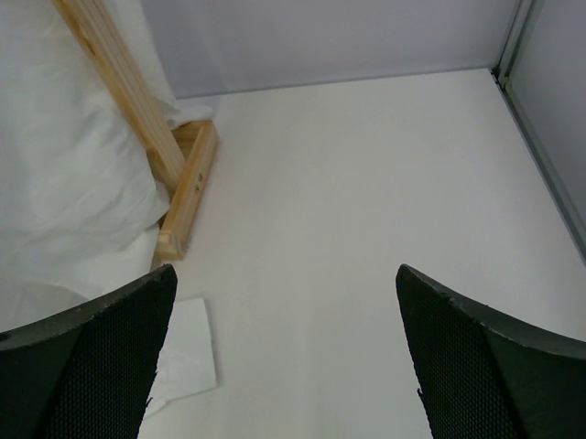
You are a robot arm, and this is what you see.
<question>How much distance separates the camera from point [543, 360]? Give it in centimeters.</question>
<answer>Somewhere near 6.3cm.</answer>
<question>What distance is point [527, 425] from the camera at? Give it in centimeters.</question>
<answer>Approximately 6.8cm.</answer>
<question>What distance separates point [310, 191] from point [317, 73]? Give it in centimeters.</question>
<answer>It comes to 30.3cm.</answer>
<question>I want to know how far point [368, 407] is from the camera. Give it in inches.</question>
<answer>Point [368, 407] sits about 14.2in away.</answer>
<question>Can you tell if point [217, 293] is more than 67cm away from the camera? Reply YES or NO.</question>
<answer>NO</answer>
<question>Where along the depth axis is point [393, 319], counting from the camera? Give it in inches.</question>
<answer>Approximately 16.1in.</answer>
